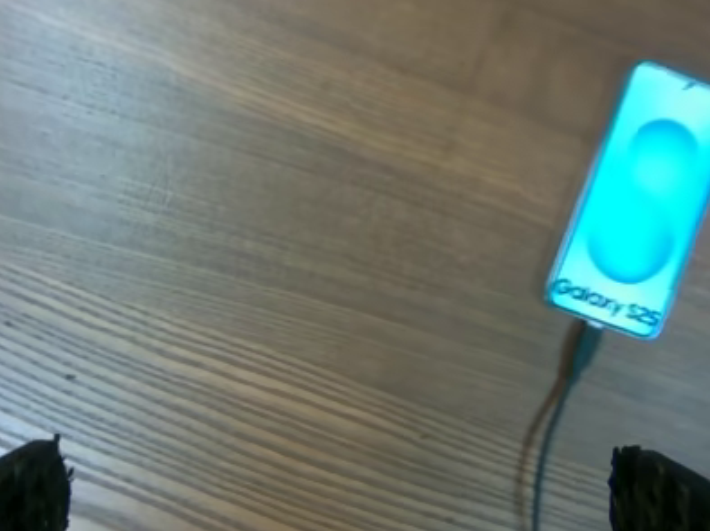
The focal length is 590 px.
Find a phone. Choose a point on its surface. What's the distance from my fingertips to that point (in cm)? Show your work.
Where the fingertips would meet: pixel (344, 476), depth ~ 9.5 cm
Phone: pixel (640, 211), depth ~ 32.8 cm
Ahead = object depth - fingertip depth = 32.8 - 9.5 = 23.3 cm
Right of the fingertips ~ 16.5 cm
Down from the fingertips ~ -6.7 cm
Distance = sqrt(ahead**2 + right**2 + down**2) = sqrt(23.3**2 + 16.5**2 + (-6.7)**2) = 29.3 cm
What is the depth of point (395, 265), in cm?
32.9
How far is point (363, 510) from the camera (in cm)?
33.8
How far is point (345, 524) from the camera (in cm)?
33.8
